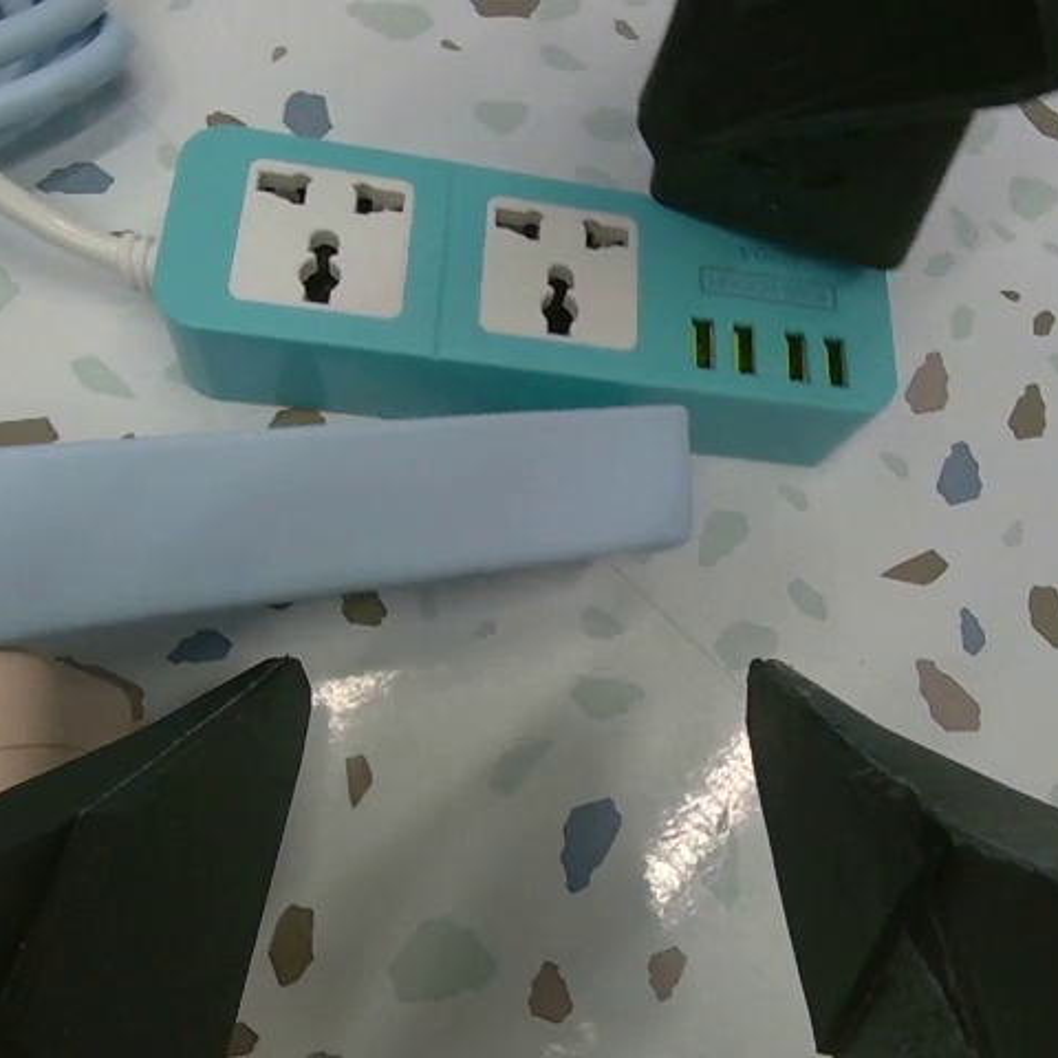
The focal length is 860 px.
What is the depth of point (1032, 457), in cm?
23.3
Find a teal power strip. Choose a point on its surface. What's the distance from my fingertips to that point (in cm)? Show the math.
Where the fingertips would meet: pixel (524, 678), depth ≈ 14.8 cm
Teal power strip: pixel (360, 281), depth ≈ 17.2 cm
Forward = object depth − fingertip depth = 17.2 − 14.8 = 2.4 cm
Right of the fingertips ≈ -3.4 cm
Down from the fingertips ≈ -7.6 cm
Total distance = √(forward² + right² + down²) = √(2.4² + (-3.4)² + (-7.6)²) = 8.7 cm
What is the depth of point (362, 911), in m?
0.167
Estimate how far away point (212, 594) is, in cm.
12.9
